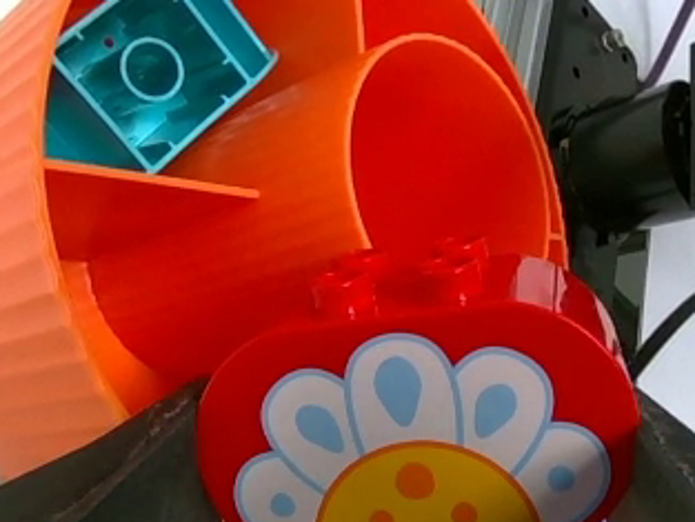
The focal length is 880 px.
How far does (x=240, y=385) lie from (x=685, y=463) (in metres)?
0.060

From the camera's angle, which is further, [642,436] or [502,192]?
[502,192]

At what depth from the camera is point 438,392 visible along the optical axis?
0.117 m

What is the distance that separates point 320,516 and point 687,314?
0.277m

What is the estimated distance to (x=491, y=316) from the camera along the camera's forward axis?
0.113 m

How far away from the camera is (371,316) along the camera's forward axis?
0.387 feet

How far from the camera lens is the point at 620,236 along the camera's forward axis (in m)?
0.421

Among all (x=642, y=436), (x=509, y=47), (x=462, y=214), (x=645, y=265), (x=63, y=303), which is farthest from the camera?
(x=645, y=265)

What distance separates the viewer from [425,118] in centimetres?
19.9

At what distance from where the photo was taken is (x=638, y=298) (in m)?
0.455

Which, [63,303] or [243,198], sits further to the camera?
[243,198]

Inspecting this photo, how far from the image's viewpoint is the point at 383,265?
13.1 cm

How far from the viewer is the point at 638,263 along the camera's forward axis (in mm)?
462

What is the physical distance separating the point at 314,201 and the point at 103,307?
0.080 m

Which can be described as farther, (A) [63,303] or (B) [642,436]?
(A) [63,303]

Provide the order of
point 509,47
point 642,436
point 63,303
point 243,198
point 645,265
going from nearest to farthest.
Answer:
point 642,436 < point 63,303 < point 243,198 < point 509,47 < point 645,265

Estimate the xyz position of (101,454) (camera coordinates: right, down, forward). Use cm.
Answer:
(-2.9, 2.3, 10.8)

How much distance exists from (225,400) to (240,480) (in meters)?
0.012

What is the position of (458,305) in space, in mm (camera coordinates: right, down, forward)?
(15, 6, 115)

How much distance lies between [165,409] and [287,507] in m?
0.022

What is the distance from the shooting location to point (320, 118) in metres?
0.161

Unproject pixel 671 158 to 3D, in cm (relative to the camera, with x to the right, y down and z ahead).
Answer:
(13.8, -4.4, 36.1)

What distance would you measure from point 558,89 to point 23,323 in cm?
32.6
